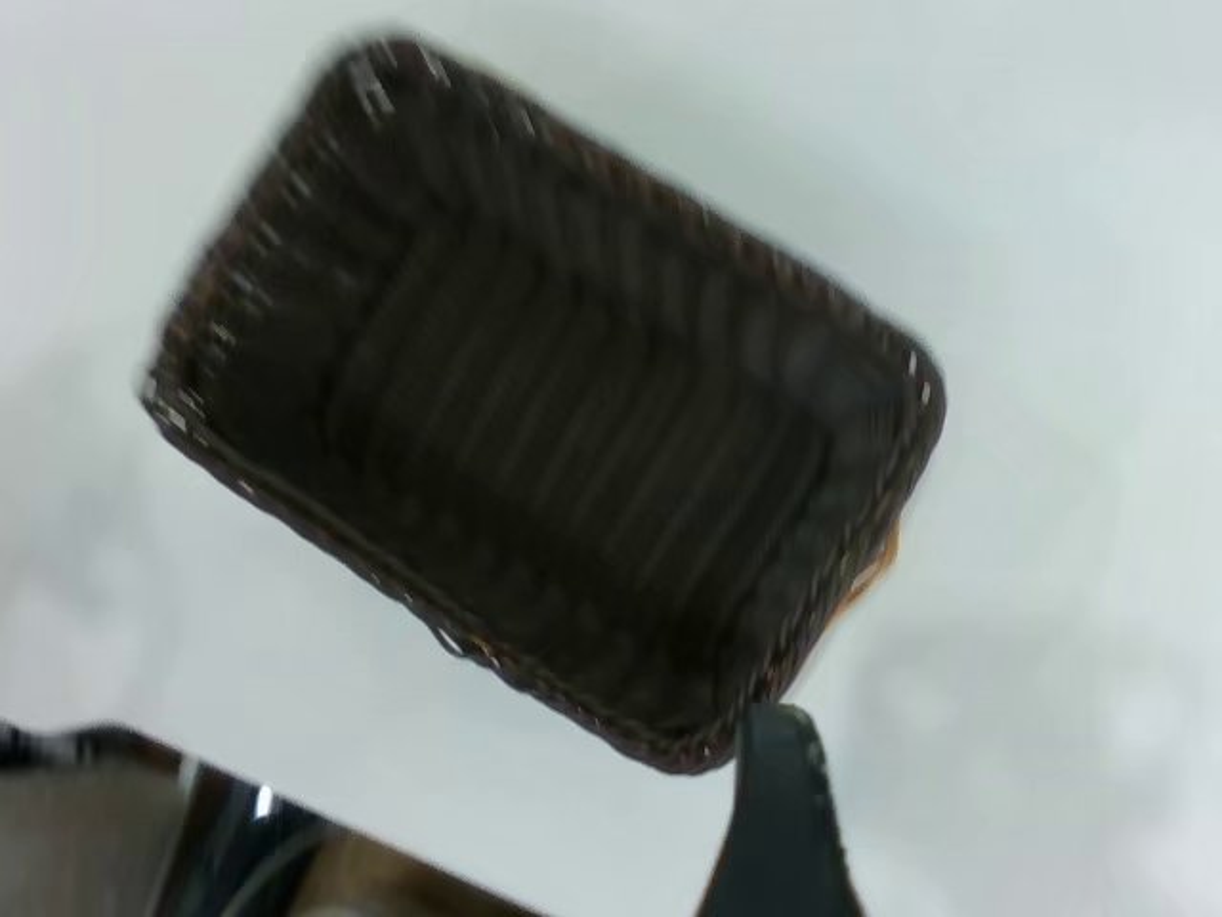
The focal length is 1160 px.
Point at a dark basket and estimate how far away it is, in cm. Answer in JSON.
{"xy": [554, 404], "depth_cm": 59.3}
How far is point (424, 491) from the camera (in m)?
0.60
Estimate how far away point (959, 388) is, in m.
0.57
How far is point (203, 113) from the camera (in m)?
0.66
